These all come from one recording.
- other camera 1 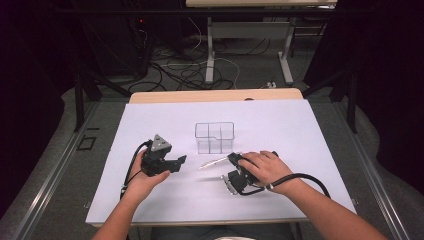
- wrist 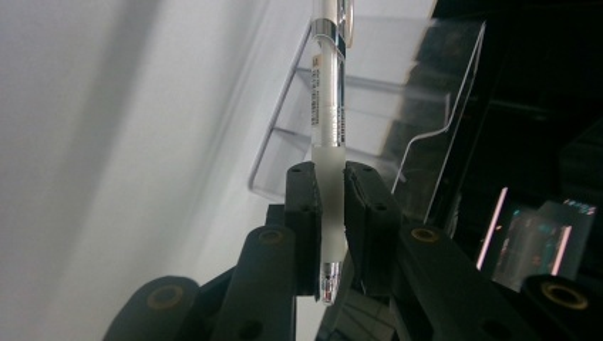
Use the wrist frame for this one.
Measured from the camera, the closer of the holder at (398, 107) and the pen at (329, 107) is the pen.
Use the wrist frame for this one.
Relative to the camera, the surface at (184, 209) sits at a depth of 15.5 cm.
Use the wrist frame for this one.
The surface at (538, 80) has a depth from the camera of 161.1 cm.
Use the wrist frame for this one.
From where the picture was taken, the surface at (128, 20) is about 10.8 cm away.
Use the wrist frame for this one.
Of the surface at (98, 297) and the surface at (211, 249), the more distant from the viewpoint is the surface at (211, 249).
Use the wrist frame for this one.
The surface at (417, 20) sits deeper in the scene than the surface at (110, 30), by 6.6 cm.
